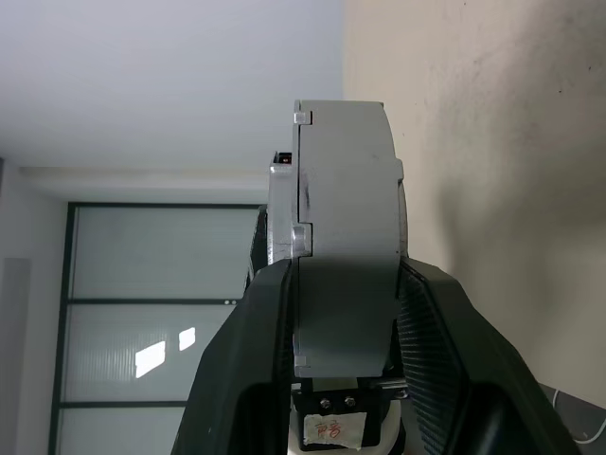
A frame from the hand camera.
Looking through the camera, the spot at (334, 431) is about 5.3 inches away.
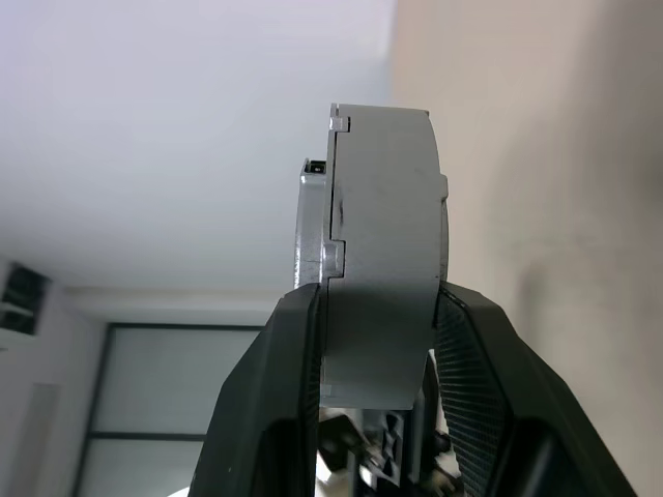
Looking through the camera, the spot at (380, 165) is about 3.9 inches away.
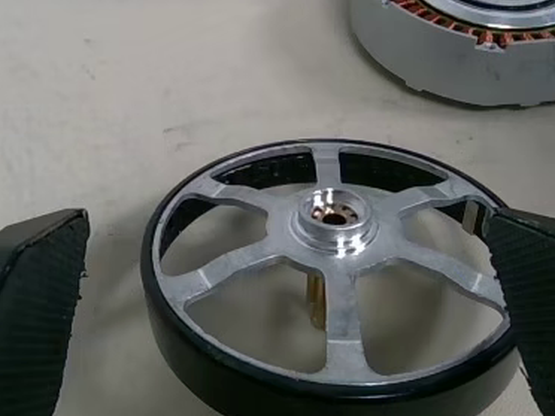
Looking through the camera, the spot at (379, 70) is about 7.9 inches away.
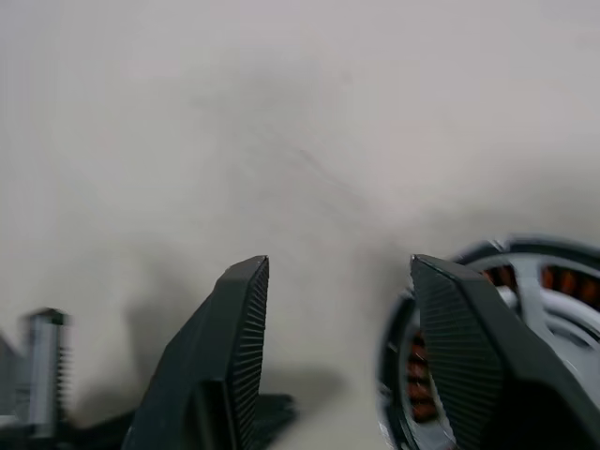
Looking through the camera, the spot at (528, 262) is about 4.9 inches away.
